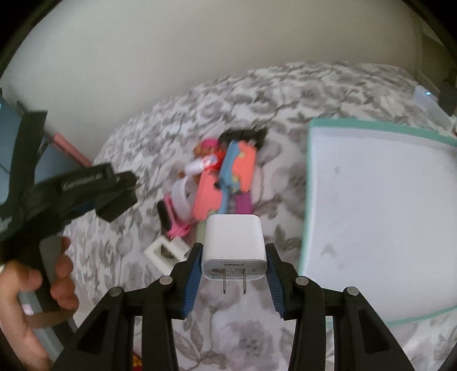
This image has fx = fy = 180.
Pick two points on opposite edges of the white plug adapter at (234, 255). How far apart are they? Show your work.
Actual size ≈ 4.7 cm
Edge pixels: (234, 214), (234, 280)
Size in pixels = 280 - 214 = 66 px
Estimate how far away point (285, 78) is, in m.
0.320
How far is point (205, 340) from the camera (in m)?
0.155
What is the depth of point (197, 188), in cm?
24.6
